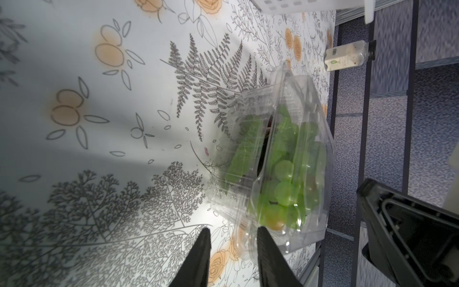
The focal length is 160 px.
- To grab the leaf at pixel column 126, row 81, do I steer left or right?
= left
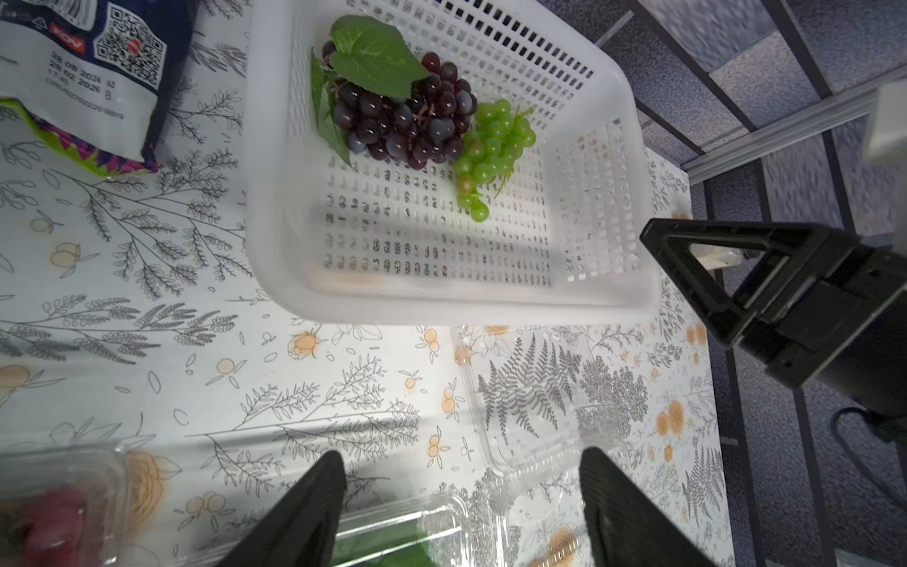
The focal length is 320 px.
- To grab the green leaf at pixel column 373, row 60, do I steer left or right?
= left
